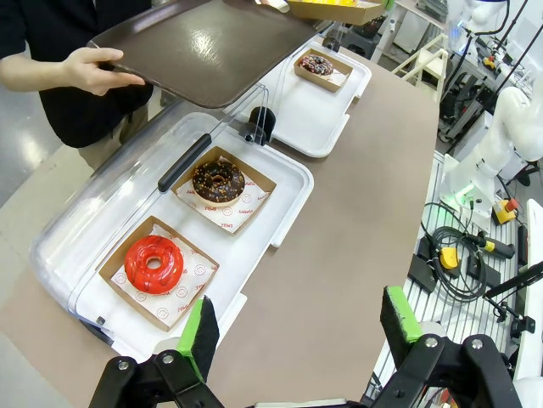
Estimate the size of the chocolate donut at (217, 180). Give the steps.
Real size ≈ 9.1 cm
Opposite edges: (193, 183), (244, 183)
Size in the image = 244 - 193 = 51 px
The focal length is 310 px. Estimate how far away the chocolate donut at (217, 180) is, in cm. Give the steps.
Depth = focal length * real size / size in the image = 310 * 9.1 / 51 = 55.3 cm
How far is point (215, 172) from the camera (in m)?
0.536
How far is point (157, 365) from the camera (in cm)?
9.0
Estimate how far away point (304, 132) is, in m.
0.669
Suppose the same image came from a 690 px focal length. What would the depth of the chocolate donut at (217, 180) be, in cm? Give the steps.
Depth = focal length * real size / size in the image = 690 * 9.1 / 51 = 123.1 cm
